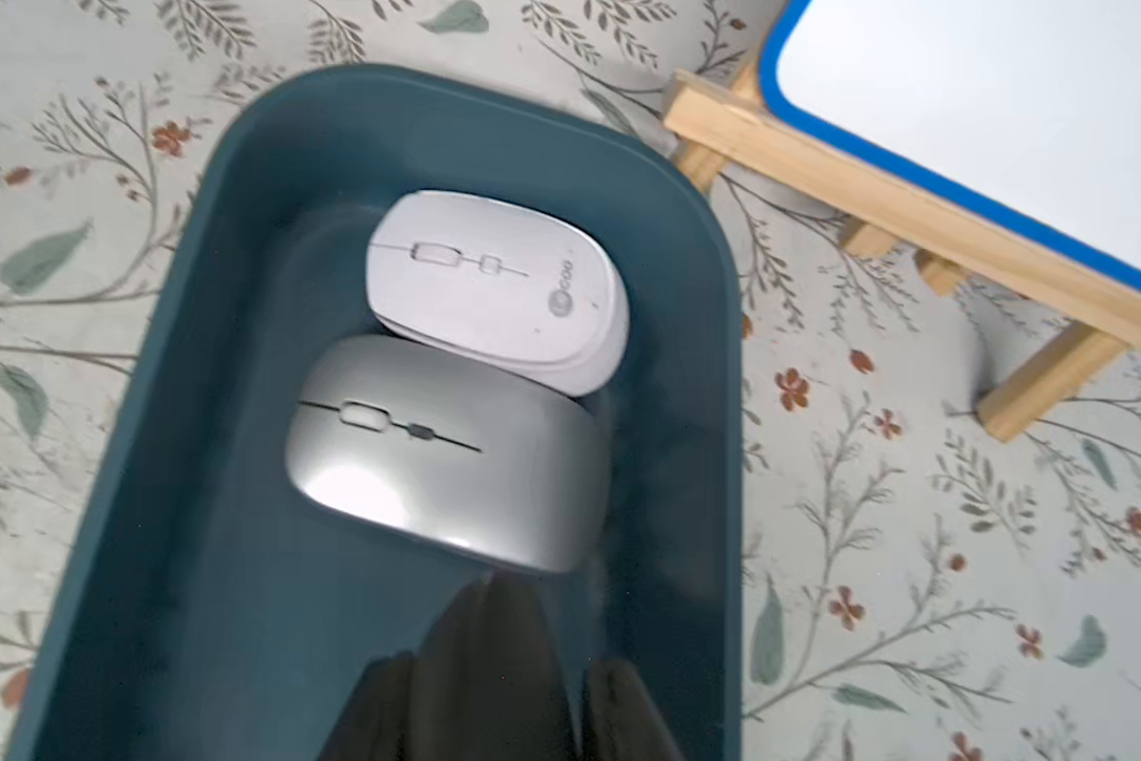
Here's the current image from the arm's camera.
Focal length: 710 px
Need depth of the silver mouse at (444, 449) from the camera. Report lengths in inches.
About 8.7 in

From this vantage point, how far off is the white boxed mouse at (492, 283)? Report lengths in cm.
About 24.0 cm

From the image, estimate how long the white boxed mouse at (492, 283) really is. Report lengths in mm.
About 94 mm

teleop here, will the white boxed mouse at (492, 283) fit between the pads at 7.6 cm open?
Yep

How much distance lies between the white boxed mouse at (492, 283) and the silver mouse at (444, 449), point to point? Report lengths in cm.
About 5.4 cm

